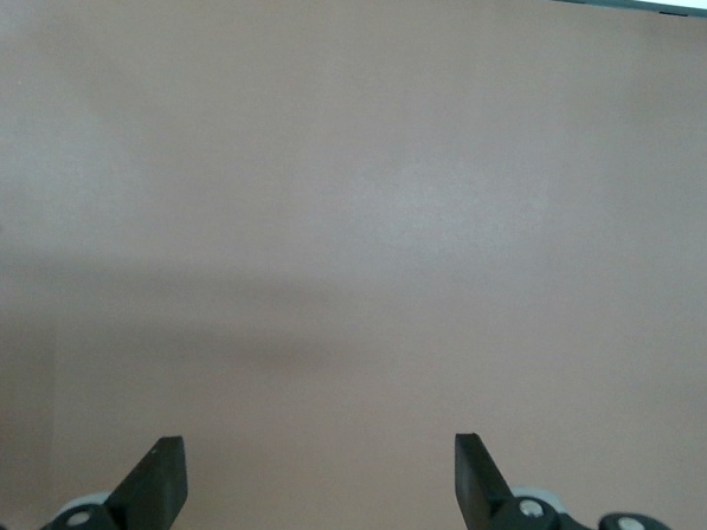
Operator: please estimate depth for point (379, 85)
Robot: Looks like 593 mm.
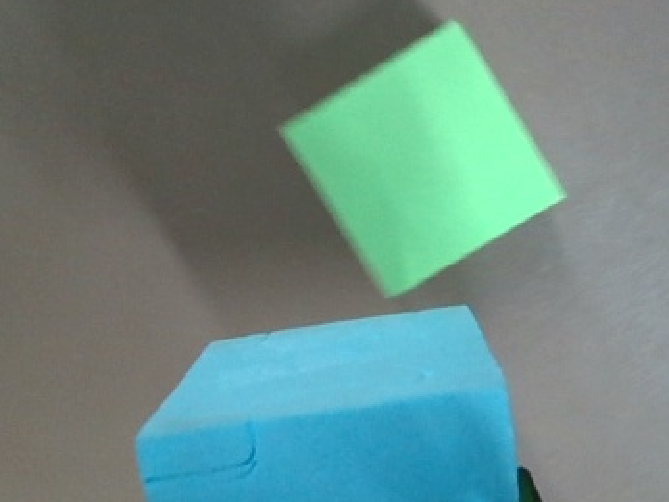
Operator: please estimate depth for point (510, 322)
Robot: Looks like 280 mm.
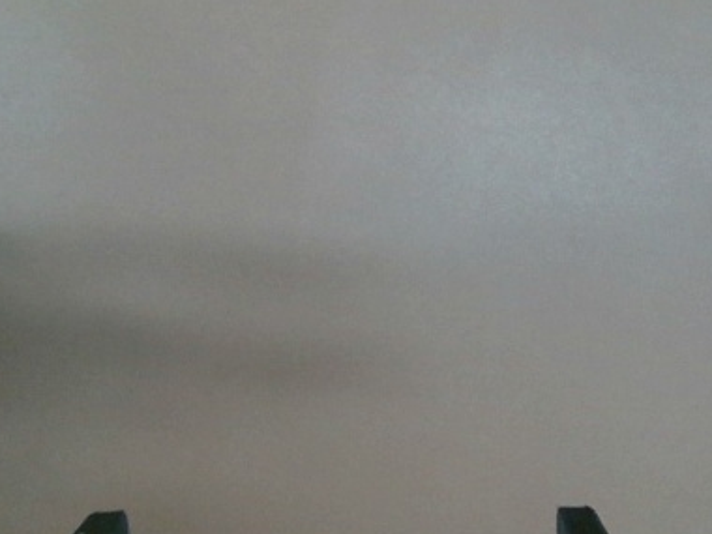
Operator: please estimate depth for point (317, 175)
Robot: Looks like 607 mm.
